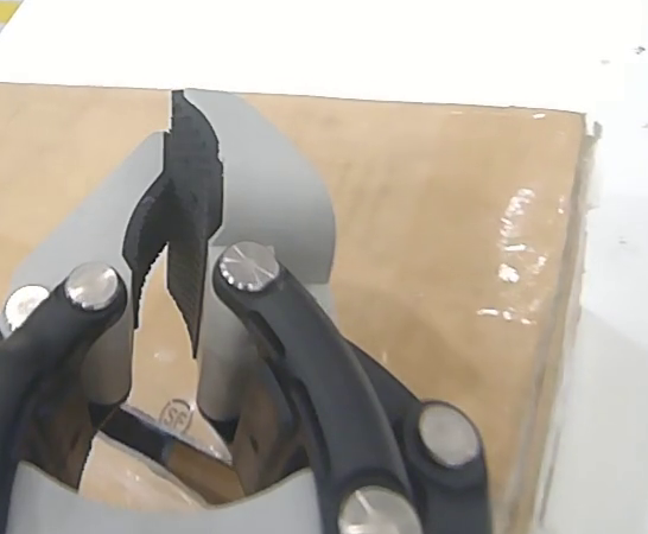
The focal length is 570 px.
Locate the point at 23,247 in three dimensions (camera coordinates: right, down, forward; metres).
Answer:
(-0.122, -0.004, 0.215)

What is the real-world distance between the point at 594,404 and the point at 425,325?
171 millimetres

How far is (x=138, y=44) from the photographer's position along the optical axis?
48.3 centimetres

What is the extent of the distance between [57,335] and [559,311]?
121mm

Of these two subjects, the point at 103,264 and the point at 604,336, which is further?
the point at 604,336

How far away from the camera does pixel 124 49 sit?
1.600 ft

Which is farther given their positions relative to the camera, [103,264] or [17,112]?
[17,112]

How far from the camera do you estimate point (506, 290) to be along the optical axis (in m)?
0.159

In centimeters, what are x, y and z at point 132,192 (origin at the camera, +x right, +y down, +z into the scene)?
(-3.6, -1.2, 10.2)

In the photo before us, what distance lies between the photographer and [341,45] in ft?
1.344

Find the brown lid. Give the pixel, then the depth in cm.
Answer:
(412,197), 17.4 cm

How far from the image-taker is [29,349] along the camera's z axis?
0.074m

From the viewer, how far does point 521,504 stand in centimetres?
14.5

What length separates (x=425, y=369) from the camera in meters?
0.158

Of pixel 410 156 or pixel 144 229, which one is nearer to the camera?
pixel 144 229

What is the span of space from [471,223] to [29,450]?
12.7 cm

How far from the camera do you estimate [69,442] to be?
0.275ft

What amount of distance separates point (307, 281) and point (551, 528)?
23.3 cm
